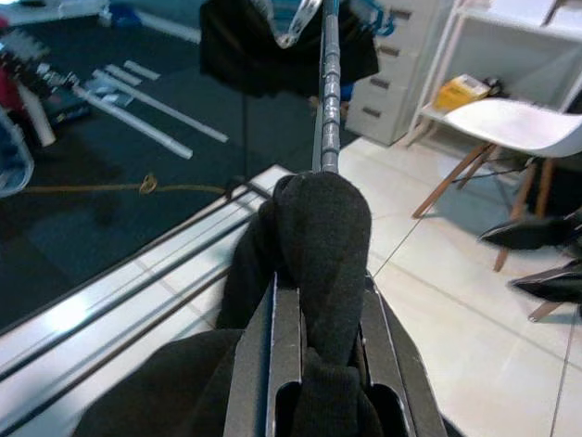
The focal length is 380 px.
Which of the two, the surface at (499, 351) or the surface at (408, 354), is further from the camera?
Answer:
The farther one is the surface at (499, 351).
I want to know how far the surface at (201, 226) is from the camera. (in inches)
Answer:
That's 52 inches.
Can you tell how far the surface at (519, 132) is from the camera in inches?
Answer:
Somewhere near 45 inches.
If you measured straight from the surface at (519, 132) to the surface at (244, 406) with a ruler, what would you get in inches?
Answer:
They're about 52 inches apart.
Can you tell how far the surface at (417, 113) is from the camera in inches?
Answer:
Estimated at 69 inches.
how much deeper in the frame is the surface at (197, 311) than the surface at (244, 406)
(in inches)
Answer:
Estimated 39 inches.
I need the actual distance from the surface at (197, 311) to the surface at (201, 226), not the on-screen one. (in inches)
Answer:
Best guess: 14 inches.
